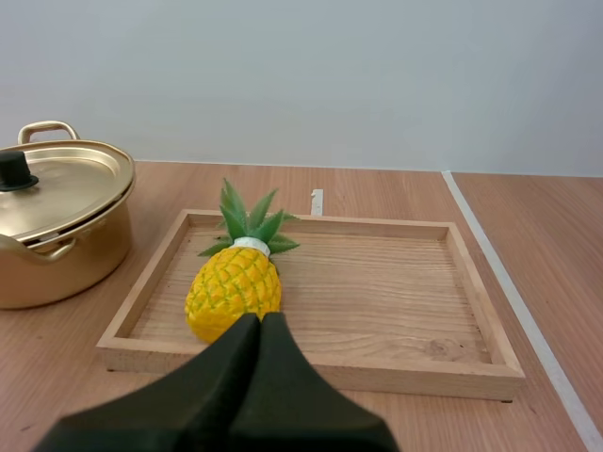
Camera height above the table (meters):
0.22
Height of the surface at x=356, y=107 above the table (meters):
0.08
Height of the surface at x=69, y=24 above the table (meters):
0.16
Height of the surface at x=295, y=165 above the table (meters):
0.00
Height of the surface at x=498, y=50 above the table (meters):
0.14
